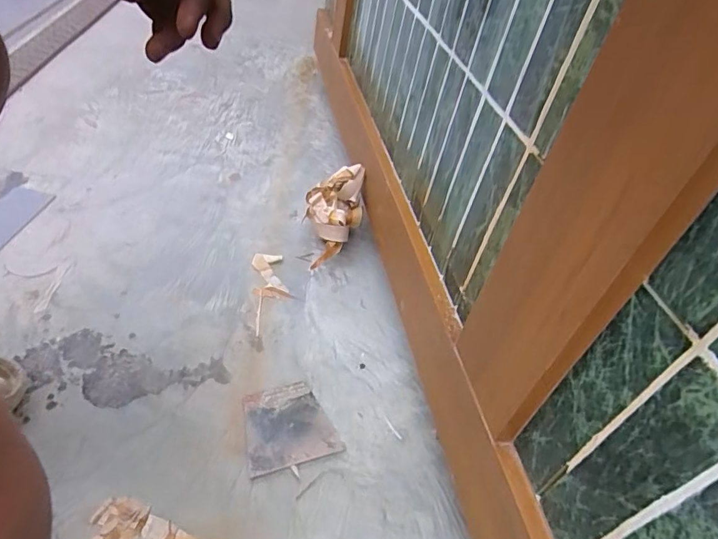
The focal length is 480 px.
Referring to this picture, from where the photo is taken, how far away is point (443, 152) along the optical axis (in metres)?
0.554

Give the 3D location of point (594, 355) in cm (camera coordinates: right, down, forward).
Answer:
(15.2, 5.5, 32.7)

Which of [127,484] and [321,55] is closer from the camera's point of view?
[127,484]

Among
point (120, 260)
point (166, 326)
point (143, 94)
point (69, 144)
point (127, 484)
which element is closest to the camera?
point (127, 484)

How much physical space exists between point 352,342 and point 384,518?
22.8 cm

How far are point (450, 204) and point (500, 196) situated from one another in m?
0.110

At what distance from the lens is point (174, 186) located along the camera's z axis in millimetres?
842

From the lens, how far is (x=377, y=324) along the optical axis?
706 millimetres

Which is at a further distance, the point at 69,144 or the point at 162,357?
the point at 69,144

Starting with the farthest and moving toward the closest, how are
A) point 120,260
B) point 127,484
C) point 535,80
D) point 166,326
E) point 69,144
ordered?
1. point 69,144
2. point 120,260
3. point 166,326
4. point 127,484
5. point 535,80

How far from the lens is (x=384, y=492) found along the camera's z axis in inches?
21.05

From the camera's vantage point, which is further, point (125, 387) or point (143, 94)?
point (143, 94)

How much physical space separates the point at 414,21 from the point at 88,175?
60.3 cm

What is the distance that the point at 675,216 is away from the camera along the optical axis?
0.263 metres

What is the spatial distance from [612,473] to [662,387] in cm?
7.3

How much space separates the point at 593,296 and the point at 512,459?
173 mm

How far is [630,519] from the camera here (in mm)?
301

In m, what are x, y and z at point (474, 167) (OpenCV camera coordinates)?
(0.112, -0.100, 0.484)

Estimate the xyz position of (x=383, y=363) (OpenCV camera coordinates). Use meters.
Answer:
(0.031, 0.127, 0.657)

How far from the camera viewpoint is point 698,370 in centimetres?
25.9

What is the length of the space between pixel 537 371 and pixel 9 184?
847 mm

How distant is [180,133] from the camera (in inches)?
38.65

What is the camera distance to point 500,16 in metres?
0.433
